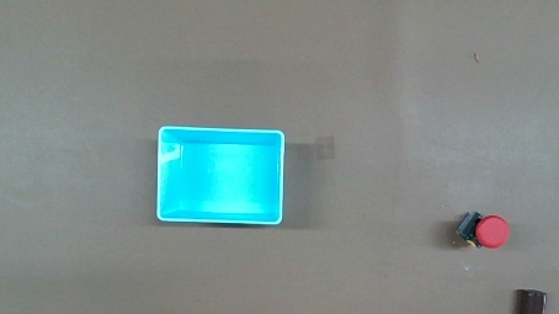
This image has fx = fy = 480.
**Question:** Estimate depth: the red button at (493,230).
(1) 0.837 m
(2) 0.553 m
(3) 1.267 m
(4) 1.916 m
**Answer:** 2

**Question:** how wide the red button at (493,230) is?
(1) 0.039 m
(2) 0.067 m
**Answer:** 1

